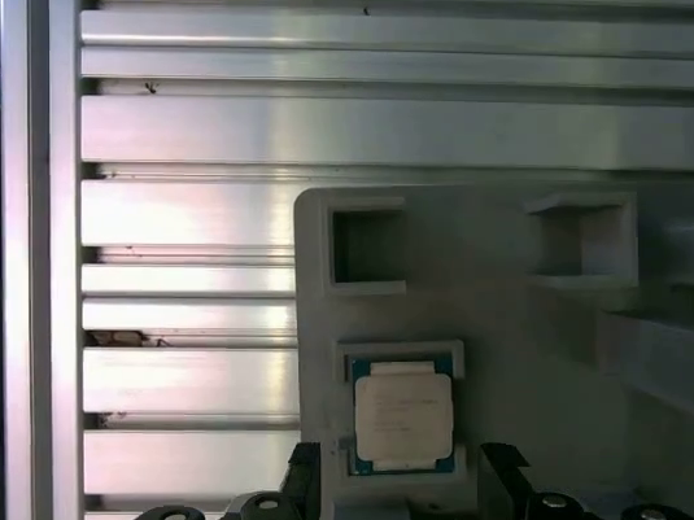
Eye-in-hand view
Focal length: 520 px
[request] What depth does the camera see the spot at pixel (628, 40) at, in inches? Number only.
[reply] 9.5
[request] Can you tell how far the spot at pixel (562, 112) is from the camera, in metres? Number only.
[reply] 0.242
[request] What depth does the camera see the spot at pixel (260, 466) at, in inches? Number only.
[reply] 9.7
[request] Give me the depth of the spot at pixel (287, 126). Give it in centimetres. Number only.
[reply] 24.5
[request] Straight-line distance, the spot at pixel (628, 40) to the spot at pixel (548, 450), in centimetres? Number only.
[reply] 20.1
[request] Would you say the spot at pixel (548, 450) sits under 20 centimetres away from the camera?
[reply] no
